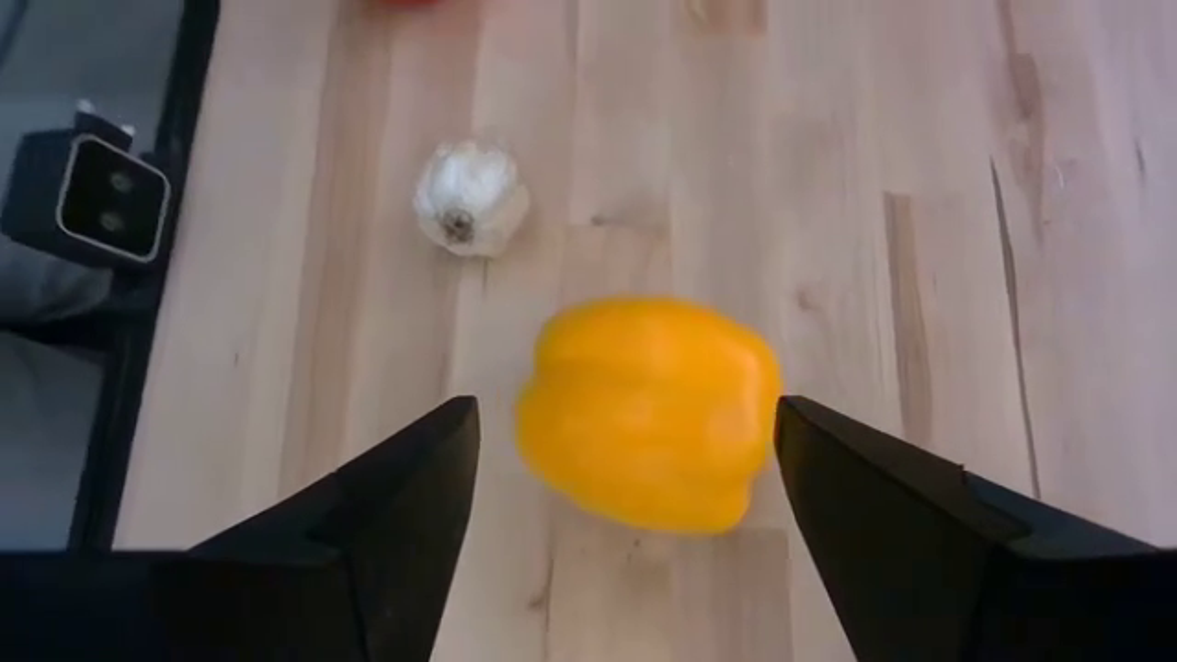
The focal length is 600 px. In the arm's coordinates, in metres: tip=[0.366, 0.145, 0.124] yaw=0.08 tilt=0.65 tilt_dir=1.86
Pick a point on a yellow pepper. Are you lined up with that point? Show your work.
Yellow pepper: at (642, 414)
Spot straight below the gripper: (660, 451)
Offset right in the picture ≈ -0.004 m
Offset up in the picture ≈ 0.010 m
Picture right, in the arm's axes = (cos(yaw), sin(yaw)) = (cos(0.08), sin(0.08)) = (0.997, 0.080)
Picture up, in the arm's axes = (-sin(yaw), cos(yaw)) = (-0.080, 0.997)
Move = offset right * picture right + offset up * picture up = -0.004 * (0.997, 0.080) + 0.010 * (-0.080, 0.997) = (-0.005, 0.010) m
Target = tip + move = (0.366, 0.145) + (-0.005, 0.010) = (0.361, 0.155) m
Distance to move = sqrt((-0.005)^2 + 0.010^2) = 0.011 m
Lined up (within 0.02 m)? 0.011 < 0.02, so yes
